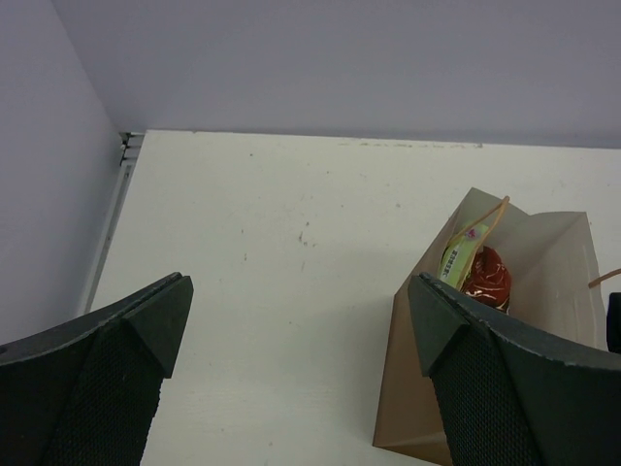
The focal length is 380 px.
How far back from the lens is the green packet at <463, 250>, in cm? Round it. 32 cm.
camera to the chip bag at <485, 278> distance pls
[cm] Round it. 34 cm.
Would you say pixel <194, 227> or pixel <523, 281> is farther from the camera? Pixel <194, 227>.
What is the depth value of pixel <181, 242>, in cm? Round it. 60 cm.
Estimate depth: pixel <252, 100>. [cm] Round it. 67 cm.
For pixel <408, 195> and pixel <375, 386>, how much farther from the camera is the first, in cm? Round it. 17 cm.
